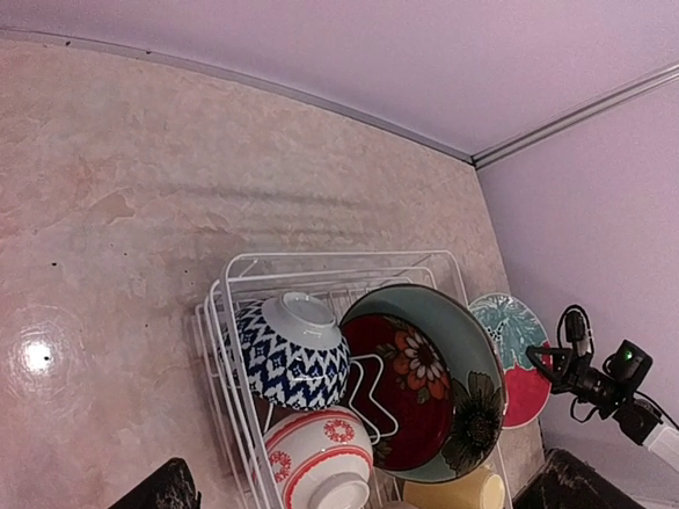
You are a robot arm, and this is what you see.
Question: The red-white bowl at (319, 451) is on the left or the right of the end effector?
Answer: Left

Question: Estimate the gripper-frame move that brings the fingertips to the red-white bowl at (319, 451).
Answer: Left: 1.3 inches, then down: 6.0 inches, then forward: 5.4 inches

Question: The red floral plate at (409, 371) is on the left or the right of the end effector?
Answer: Right

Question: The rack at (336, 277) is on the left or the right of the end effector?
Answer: Left

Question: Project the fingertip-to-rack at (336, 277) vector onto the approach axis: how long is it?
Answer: 15.4 inches

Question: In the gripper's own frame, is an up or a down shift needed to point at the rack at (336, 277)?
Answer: Down

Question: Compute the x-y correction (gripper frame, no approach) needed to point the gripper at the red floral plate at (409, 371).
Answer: Right: 1.7 inches, then down: 5.9 inches

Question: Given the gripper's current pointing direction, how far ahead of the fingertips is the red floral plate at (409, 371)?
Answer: 9.1 inches

